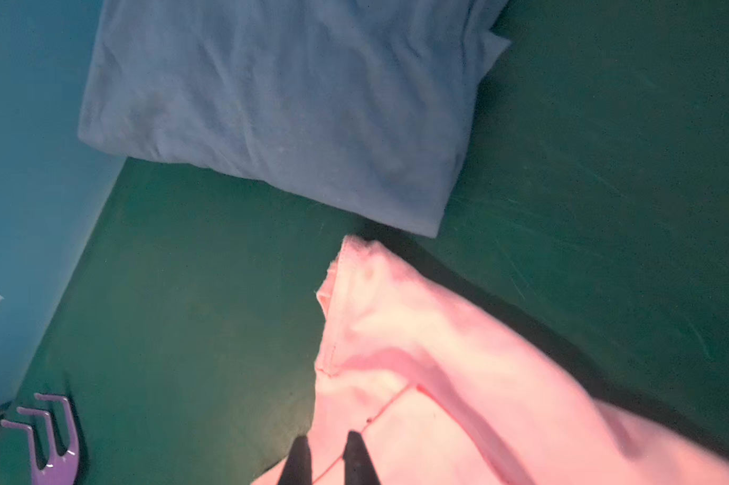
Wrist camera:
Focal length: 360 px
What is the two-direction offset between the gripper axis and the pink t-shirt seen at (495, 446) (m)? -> 0.087 right, then 0.088 down
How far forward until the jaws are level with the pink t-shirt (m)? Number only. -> 0.051
